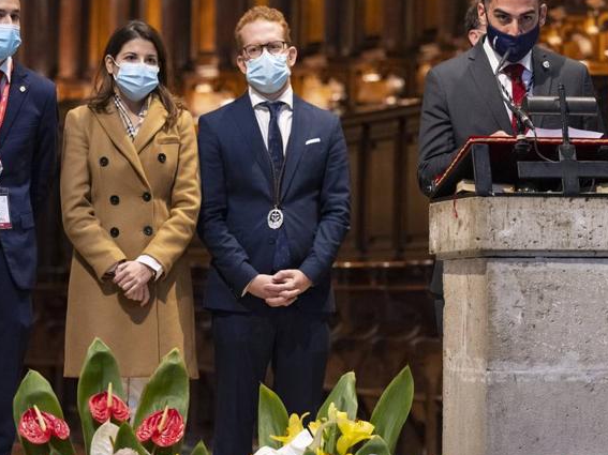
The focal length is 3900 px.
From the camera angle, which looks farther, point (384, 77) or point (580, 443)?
point (384, 77)

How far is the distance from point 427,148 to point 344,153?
1035 millimetres

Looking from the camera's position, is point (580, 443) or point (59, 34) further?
point (59, 34)

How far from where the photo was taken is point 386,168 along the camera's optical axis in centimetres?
2070

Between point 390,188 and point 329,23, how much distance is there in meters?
4.06

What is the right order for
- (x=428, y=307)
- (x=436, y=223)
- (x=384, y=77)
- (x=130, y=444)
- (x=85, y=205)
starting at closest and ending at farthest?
1. (x=130, y=444)
2. (x=436, y=223)
3. (x=85, y=205)
4. (x=428, y=307)
5. (x=384, y=77)

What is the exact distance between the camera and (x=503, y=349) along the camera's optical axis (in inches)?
322

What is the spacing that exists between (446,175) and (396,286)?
1064cm

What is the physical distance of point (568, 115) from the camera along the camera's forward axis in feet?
27.7

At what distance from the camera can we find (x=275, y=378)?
10416 millimetres

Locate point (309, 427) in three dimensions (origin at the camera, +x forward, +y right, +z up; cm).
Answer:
(769, 1, -40)

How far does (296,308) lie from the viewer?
34.3 feet

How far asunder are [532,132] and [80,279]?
2.56 meters

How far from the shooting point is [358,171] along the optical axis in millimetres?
21467

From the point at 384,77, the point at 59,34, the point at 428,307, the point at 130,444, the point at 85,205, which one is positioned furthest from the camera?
the point at 59,34

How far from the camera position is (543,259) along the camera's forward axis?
828 centimetres

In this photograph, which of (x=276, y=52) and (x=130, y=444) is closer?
(x=130, y=444)

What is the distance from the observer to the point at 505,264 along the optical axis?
8.23m

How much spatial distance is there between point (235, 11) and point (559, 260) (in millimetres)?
18286

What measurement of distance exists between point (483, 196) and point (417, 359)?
9.07m

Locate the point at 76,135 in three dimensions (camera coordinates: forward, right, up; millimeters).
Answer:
(10813, -631, 256)

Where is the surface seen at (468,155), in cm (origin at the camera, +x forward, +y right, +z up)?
(847, 36, 16)

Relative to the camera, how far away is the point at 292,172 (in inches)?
418
